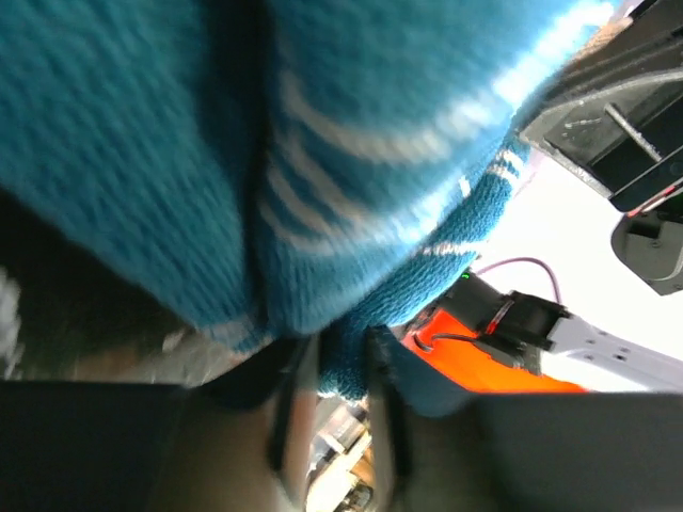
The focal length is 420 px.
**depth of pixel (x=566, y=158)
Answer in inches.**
6.1 in

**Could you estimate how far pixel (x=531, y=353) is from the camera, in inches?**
18.3 in

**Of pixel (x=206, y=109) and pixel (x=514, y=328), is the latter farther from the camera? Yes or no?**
yes

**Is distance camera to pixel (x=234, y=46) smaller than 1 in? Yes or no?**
no

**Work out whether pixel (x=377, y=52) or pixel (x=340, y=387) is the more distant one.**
pixel (x=340, y=387)

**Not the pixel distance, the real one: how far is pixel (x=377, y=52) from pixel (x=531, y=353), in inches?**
18.6 in

